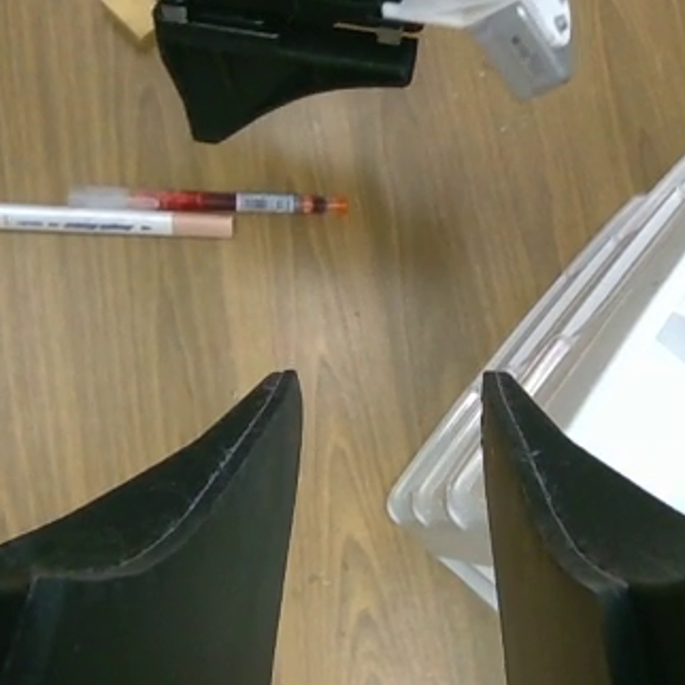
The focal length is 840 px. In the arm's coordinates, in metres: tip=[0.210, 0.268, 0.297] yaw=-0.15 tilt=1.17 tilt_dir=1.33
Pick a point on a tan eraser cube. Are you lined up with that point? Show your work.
Tan eraser cube: at (126, 1)
Going straight down, the gripper lands at: (292, 479)
Error right in the picture ≈ -0.101 m
Error up in the picture ≈ 0.251 m
Picture right, in the arm's axes = (cos(yaw), sin(yaw)) = (cos(-0.15), sin(-0.15)) = (0.989, -0.149)
Picture up, in the arm's axes = (-sin(yaw), cos(yaw)) = (0.149, 0.989)
Move = error right × picture right + error up × picture up = -0.101 × (0.989, -0.149) + 0.251 × (0.149, 0.989) = (-0.062, 0.263) m
Target = tip + move = (0.210, 0.268) + (-0.062, 0.263) = (0.148, 0.531) m
Distance to move = √((-0.062)² + 0.263²) = 0.270 m
Lined up (within 0.02 m)? 0.270 ≥ 0.02, so no
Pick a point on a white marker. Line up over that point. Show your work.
White marker: at (3, 218)
Going straight down, the gripper lands at: (292, 479)
Error right in the picture ≈ -0.148 m
Error up in the picture ≈ 0.125 m
Picture right, in the arm's axes = (cos(yaw), sin(yaw)) = (cos(-0.15), sin(-0.15)) = (0.989, -0.149)
Picture up, in the arm's axes = (-sin(yaw), cos(yaw)) = (0.149, 0.989)
Move = error right × picture right + error up × picture up = -0.148 × (0.989, -0.149) + 0.125 × (0.149, 0.989) = (-0.128, 0.146) m
Target = tip + move = (0.210, 0.268) + (-0.128, 0.146) = (0.082, 0.414) m
Distance to move = √((-0.128)² + 0.146²) = 0.194 m
Lined up already (within 0.02 m)? 0.194 ≥ 0.02, so no
